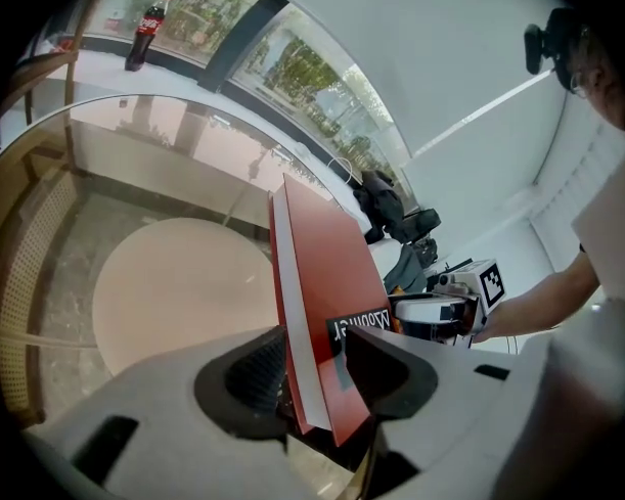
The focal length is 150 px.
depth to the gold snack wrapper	Not in this picture
